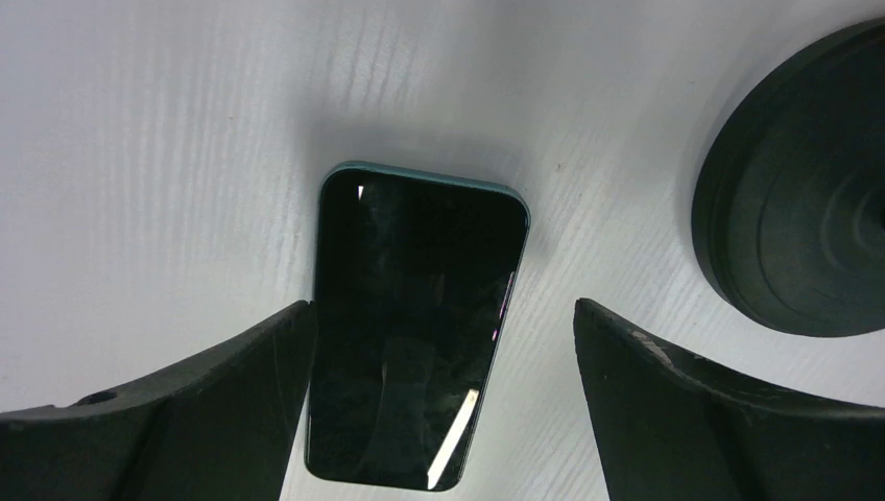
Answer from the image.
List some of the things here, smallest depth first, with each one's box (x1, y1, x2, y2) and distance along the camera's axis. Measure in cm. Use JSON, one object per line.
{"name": "black round lid", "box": [692, 24, 885, 337], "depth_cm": 14.5}
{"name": "black smartphone", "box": [306, 162, 529, 491], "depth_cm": 15.9}

